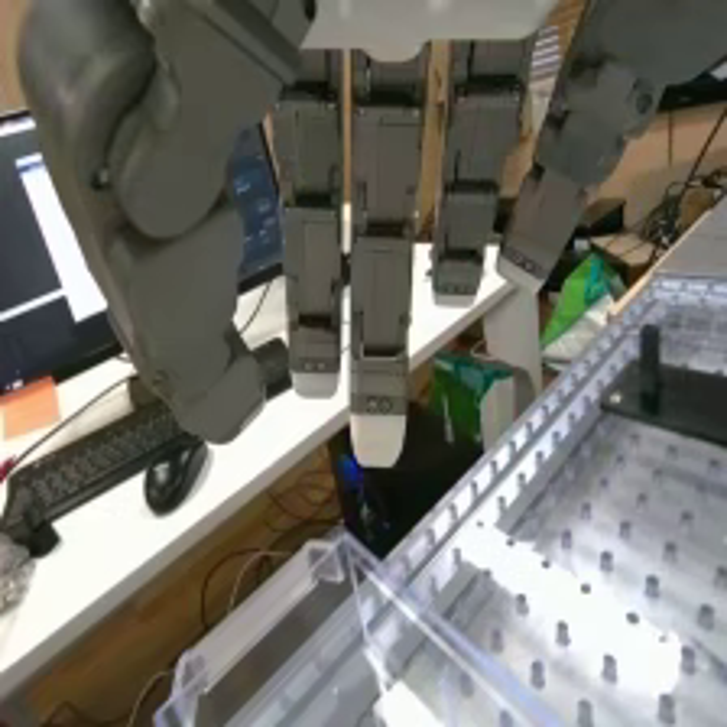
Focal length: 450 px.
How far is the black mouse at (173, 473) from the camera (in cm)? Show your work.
Real span ≈ 5.0 cm
Edge pixels: (157, 461), (189, 485)
Apparent span = √((189 − 157)² + (485 − 461)²) = 40 px
Depth = focal length × real span / apparent span = 450 × 5.0 / 40 = 56.2 cm
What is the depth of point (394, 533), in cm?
96.1
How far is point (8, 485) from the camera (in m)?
0.669
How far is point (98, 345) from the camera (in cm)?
76.7
